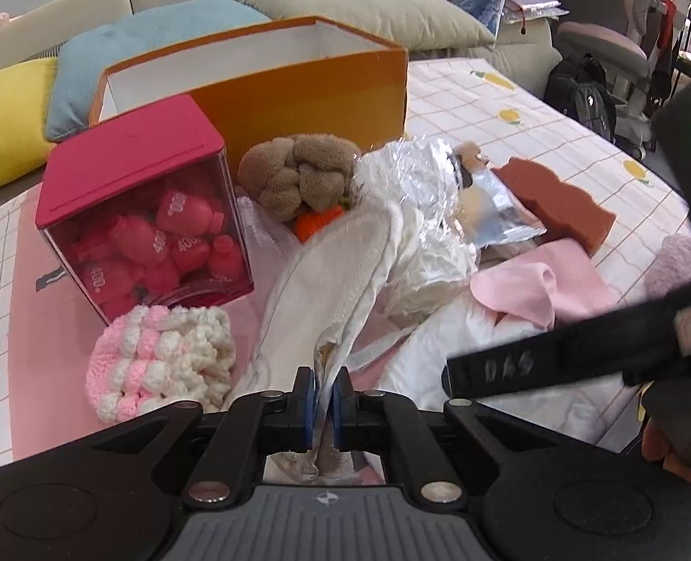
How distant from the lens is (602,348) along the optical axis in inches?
3.62

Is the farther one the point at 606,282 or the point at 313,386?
the point at 606,282

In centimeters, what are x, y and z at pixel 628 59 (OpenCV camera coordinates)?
(107.6, -82.5, 102.2)

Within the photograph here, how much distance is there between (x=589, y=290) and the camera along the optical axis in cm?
24.8

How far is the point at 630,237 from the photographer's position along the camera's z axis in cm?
31.2

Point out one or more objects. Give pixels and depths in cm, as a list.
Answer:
- open orange box [273, 84]: 29.1 cm

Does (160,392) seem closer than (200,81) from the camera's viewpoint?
Yes

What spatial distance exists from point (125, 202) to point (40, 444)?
0.576 ft

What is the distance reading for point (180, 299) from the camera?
25.0cm

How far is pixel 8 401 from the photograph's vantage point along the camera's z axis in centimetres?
20.8

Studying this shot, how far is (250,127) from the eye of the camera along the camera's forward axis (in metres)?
0.309

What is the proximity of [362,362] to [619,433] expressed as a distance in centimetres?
17.8

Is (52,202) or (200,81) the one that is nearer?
(52,202)

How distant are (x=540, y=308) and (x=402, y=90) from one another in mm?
253

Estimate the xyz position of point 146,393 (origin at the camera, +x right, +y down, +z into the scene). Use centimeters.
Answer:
(-10.7, 6.2, 18.9)

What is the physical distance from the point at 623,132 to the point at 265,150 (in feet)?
5.264

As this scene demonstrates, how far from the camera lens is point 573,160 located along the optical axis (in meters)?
0.402

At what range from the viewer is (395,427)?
85mm
